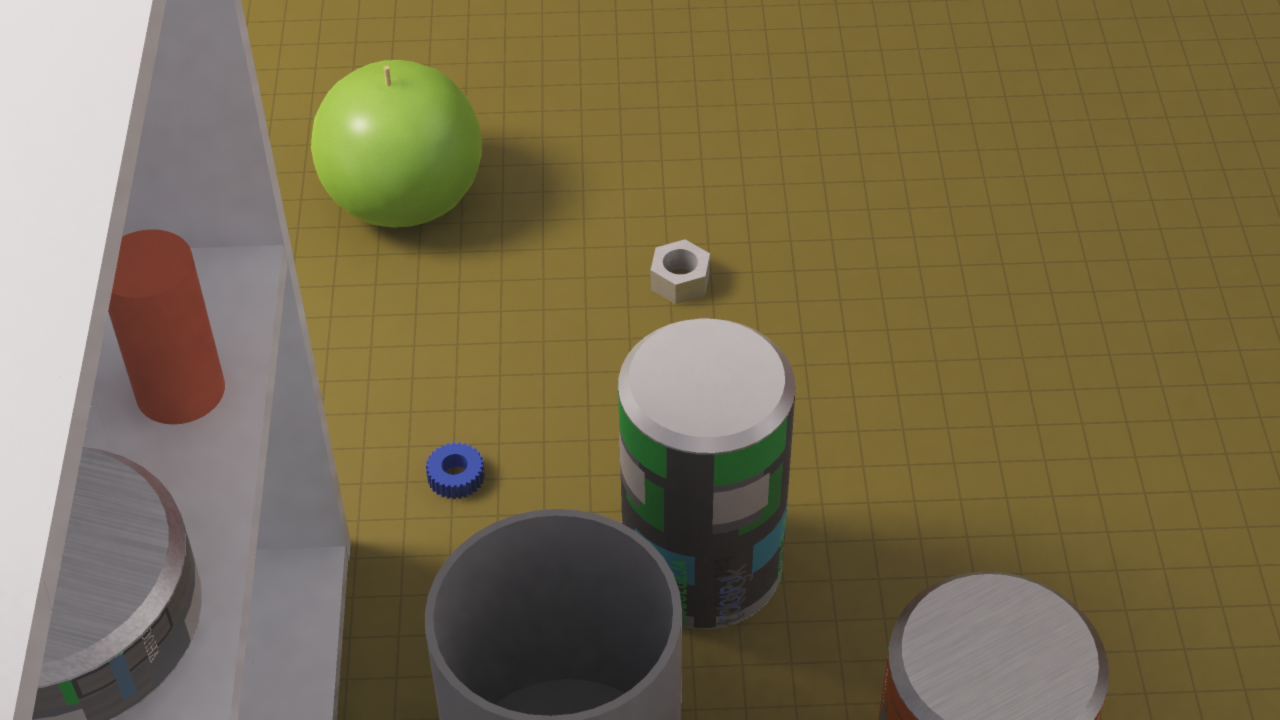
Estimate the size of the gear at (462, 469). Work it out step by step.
Real size ~ 2.4 cm
Endpoints: (427, 475), (483, 466)
Size in pixels = sqrt((483 - 427)**2 + (475 - 466)**2) = 57 px
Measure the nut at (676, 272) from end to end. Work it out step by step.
Real size ~ 2.6 cm
Endpoints: (651, 272), (708, 272)
Size in pixels = 708 - 651 = 57 px
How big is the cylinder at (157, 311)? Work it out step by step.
Real size ~ 6.5 cm
Endpoints: (137, 231), (186, 422)
Size in pixels = sqrt((186 - 137)**2 + (422 - 231)**2) = 197 px
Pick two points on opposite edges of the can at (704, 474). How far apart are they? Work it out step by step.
Real size ~ 6.3 cm
Endpoints: (621, 474), (788, 474)
Size in pixels = 788 - 621 = 167 px
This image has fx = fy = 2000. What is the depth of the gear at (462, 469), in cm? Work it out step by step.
Distance = focal length * real size / size in pixels = 2000 * 2.4 / 57 = 84.2 cm
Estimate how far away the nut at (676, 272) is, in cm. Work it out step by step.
Distance = focal length * real size / size in pixels = 2000 * 2.6 / 57 = 91.2 cm
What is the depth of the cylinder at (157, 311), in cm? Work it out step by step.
Distance = focal length * real size / size in pixels = 2000 * 6.5 / 197 = 66.0 cm
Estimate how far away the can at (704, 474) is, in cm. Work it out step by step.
Distance = focal length * real size / size in pixels = 2000 * 6.3 / 167 = 75.4 cm
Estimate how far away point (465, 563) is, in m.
0.708
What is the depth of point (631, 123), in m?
1.016
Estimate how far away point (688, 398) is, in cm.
73.5
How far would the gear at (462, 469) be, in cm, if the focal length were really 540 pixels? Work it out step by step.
Distance = focal length * real size / size in pixels = 540 * 2.4 / 57 = 22.7 cm
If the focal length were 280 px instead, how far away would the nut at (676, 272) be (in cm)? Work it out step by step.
Distance = focal length * real size / size in pixels = 280 * 2.6 / 57 = 12.8 cm
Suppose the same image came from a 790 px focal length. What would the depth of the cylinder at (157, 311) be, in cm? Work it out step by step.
Distance = focal length * real size / size in pixels = 790 * 6.5 / 197 = 26.1 cm
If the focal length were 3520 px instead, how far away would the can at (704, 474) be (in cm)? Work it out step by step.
Distance = focal length * real size / size in pixels = 3520 * 6.3 / 167 = 132.8 cm
